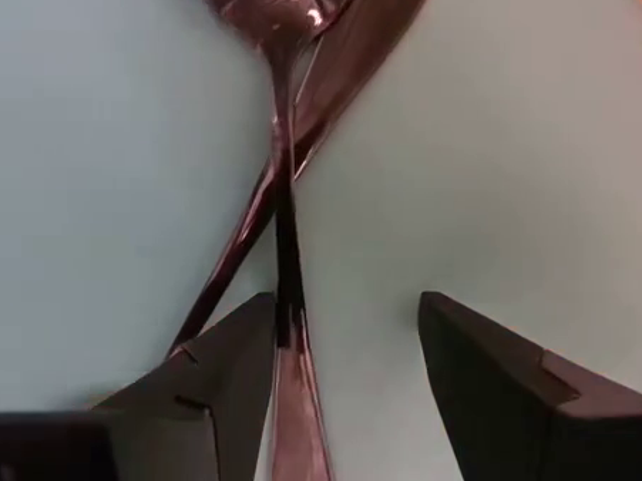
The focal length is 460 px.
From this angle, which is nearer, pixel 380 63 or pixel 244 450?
pixel 244 450

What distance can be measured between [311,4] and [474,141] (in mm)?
47

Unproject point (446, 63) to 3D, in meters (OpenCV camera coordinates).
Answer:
(0.028, -0.039, 0.102)

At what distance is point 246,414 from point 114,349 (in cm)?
5.3

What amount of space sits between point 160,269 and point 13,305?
0.122ft

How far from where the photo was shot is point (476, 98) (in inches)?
4.05

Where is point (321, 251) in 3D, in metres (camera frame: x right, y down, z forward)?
(0.000, 0.002, 0.108)

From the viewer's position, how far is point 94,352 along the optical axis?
112mm

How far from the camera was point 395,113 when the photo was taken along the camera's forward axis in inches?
4.07

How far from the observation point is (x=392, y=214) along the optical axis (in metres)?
0.107

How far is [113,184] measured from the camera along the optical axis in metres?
0.106

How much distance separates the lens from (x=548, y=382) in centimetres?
6.5

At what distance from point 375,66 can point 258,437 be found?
80 millimetres

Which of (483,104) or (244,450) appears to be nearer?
(244,450)

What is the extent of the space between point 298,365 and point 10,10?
103mm

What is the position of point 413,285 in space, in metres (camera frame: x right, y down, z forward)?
(0.022, 0.011, 0.109)

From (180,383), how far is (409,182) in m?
0.067

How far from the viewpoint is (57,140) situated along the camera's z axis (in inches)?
4.10

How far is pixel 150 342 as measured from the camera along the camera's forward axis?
0.366ft

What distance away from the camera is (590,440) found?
2.10 inches
